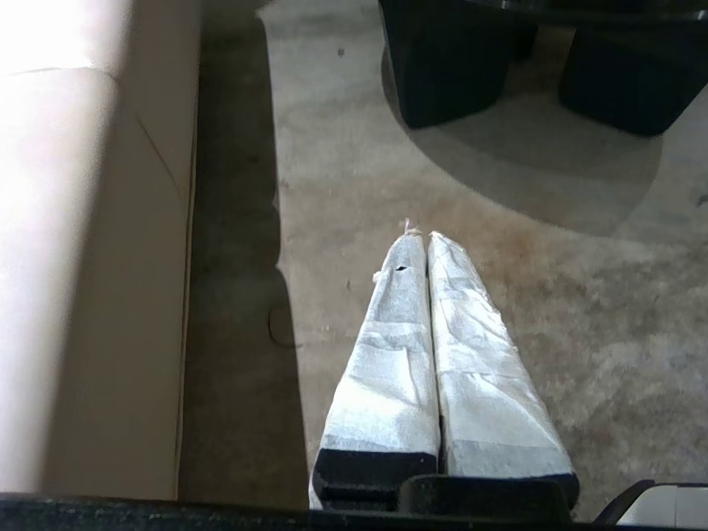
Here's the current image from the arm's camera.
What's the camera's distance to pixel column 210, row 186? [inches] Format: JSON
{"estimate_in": 39.8}

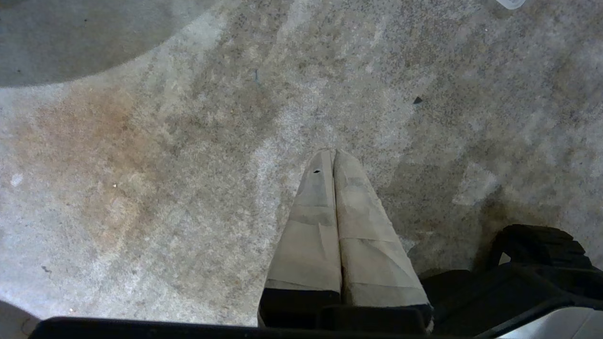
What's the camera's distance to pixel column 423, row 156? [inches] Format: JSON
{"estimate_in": 19.3}

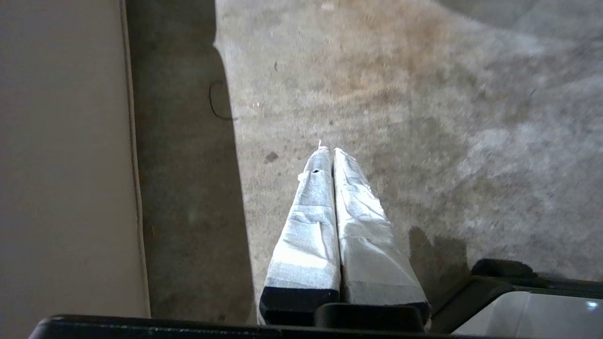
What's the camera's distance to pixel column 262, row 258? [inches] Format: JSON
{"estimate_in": 23.3}

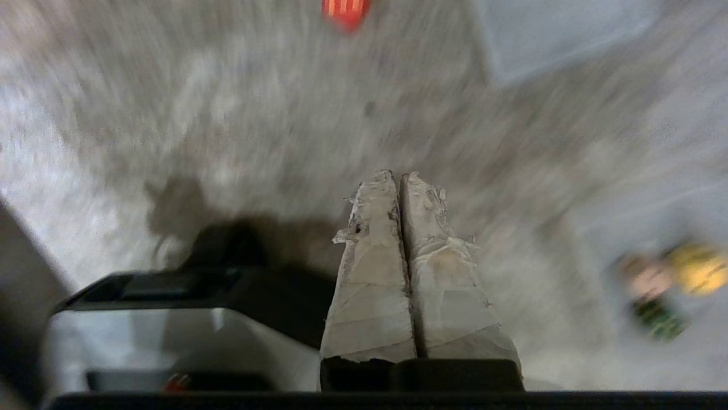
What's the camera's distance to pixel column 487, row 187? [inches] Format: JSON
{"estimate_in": 21.0}

